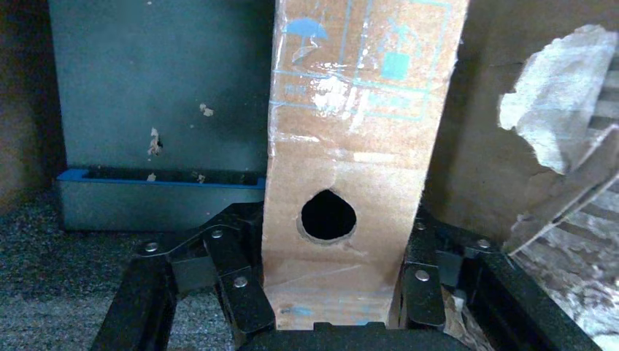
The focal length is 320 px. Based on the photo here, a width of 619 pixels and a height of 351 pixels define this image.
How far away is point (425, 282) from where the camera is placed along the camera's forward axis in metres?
0.09

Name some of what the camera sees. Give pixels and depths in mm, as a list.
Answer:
- box (350, 147): 97 mm

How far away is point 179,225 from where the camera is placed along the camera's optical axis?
237mm

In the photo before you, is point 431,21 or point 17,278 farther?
point 17,278

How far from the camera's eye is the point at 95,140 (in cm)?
22.6

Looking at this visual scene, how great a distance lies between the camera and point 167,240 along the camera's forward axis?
110mm

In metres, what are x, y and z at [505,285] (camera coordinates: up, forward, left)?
(-0.030, 0.090, -0.056)

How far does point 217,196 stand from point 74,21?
0.471 feet

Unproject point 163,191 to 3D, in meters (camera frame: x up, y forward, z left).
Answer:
(-0.009, 0.230, 0.107)

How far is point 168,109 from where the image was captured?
22.7cm

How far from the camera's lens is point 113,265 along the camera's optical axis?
0.20 metres

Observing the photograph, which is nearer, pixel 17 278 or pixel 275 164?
pixel 275 164

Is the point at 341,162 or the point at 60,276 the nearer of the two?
the point at 341,162

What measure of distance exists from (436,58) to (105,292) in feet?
0.68

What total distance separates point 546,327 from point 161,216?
0.756ft

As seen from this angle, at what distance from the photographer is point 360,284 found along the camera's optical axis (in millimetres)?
115

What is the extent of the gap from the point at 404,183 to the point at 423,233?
25mm

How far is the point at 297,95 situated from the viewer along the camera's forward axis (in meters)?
0.09
